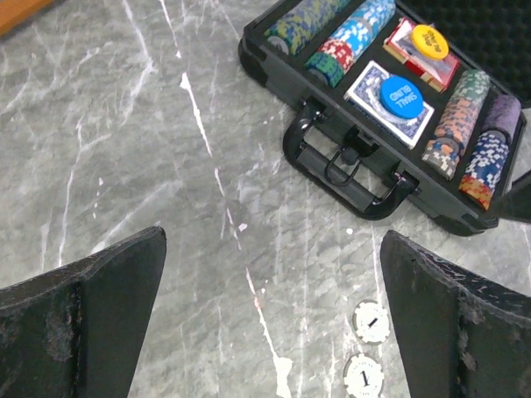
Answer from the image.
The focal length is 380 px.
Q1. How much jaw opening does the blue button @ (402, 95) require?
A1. 0.050 meters

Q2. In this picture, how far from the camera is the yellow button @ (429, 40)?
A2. 0.442 meters

